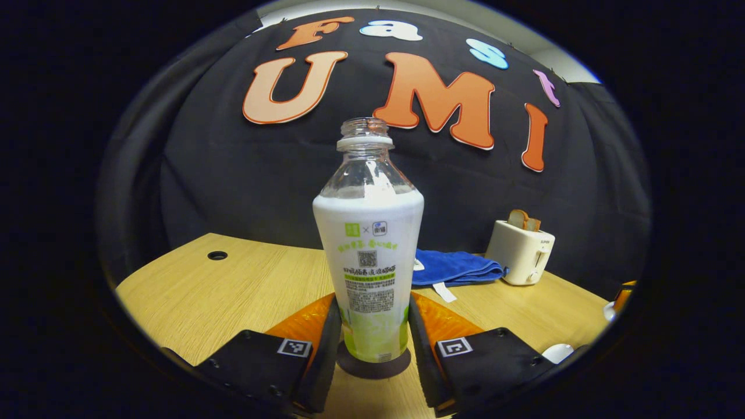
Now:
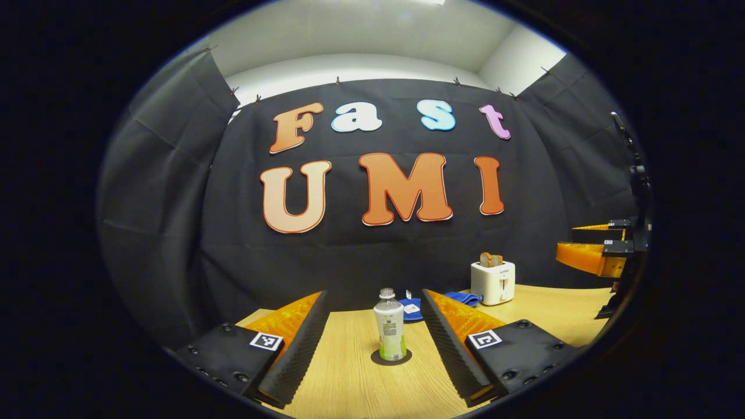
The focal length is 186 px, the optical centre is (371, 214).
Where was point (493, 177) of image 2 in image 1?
[540, 131]
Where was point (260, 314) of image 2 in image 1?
[206, 239]
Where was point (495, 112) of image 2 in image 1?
[548, 81]
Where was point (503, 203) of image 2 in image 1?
[544, 163]
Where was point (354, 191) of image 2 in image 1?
[370, 84]
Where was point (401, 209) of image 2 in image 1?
[430, 116]
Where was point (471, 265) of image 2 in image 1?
[496, 222]
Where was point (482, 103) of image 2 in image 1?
[536, 68]
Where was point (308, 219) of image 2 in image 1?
[297, 106]
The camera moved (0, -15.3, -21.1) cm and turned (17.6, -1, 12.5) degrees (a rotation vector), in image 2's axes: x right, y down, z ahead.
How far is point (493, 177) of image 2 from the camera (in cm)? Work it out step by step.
In image 1: (540, 131)
Lens distortion: too large to triangulate
Depth ≈ 71.2 cm
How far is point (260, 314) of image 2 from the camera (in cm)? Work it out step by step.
In image 1: (206, 239)
Lens distortion: too large to triangulate
Depth ≈ 54.5 cm
